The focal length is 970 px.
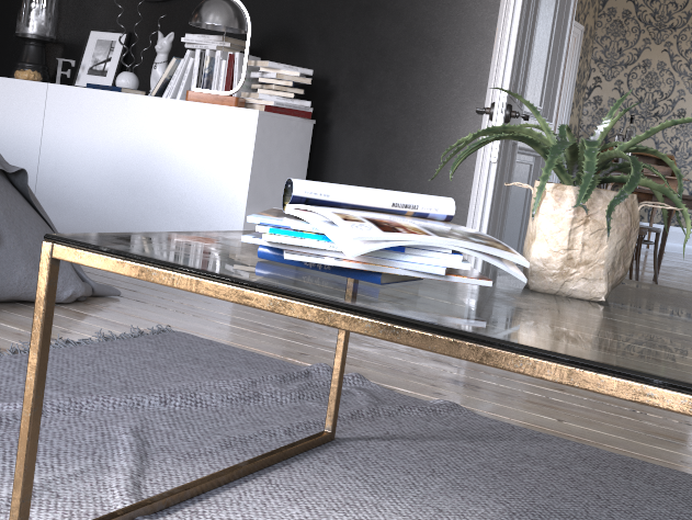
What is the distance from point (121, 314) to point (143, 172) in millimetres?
1607

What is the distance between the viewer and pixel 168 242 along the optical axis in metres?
1.66

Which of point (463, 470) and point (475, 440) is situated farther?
point (475, 440)

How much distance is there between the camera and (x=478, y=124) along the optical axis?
197 inches

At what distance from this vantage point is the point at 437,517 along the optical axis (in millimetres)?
2135

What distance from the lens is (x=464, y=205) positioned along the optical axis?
5053mm

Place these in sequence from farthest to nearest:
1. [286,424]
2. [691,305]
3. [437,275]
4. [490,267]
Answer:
[286,424] > [490,267] > [691,305] > [437,275]

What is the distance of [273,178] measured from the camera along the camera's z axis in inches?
200

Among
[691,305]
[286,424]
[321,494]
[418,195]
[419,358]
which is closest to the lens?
[418,195]

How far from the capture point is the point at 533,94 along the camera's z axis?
17.2 feet

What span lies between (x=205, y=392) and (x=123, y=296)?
60.3 inches

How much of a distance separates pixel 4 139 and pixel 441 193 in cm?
262

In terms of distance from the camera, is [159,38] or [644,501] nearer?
[644,501]

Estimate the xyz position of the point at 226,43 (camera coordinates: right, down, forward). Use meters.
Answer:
(-0.66, -1.20, 5.33)

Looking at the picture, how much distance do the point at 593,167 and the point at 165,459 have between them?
3.98 ft

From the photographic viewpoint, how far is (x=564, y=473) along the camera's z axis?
8.46 feet

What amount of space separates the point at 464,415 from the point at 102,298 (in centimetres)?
174

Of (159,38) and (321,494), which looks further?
(159,38)

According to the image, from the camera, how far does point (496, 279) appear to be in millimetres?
1825

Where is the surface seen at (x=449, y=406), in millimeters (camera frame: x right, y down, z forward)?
(317, 450, 3028)

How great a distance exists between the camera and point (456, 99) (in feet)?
16.6

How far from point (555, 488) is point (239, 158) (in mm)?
2898

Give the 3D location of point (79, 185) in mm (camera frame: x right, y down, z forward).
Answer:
(-1502, -417, 5437)
